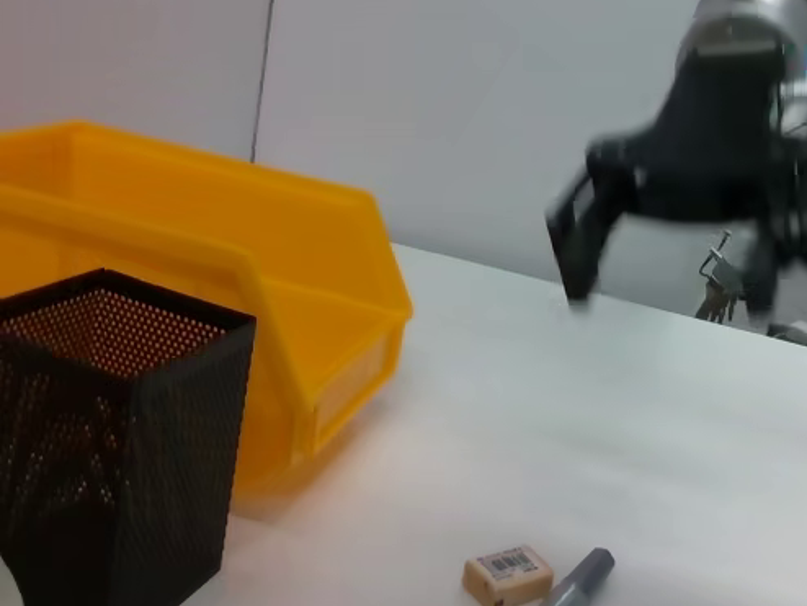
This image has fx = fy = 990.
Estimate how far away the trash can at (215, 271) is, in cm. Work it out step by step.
True size ~ 23.4 cm
Opposite edges: (49, 126), (364, 402)
Apparent size = sqrt((364 - 49)**2 + (402 - 126)**2) = 419 px
Depth = focal length * true size / apparent size = 990 * 23.4 / 419 = 55.3 cm
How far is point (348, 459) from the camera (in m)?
0.50
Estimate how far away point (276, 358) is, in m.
0.41
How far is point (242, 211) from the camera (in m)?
0.55
